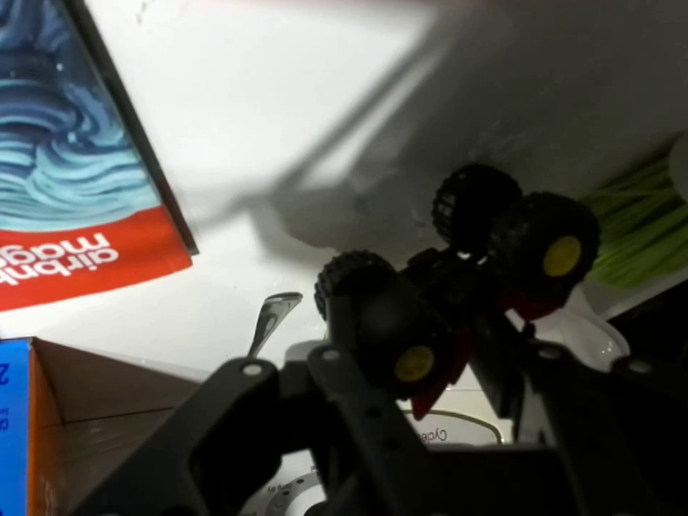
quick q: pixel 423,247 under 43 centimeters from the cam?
yep
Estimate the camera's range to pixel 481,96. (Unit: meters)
0.155 meters
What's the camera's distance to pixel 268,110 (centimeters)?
14.0 centimeters
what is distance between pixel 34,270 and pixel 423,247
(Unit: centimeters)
15.4 centimeters
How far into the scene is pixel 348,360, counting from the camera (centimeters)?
12.2 centimeters
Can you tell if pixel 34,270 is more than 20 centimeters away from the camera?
nope
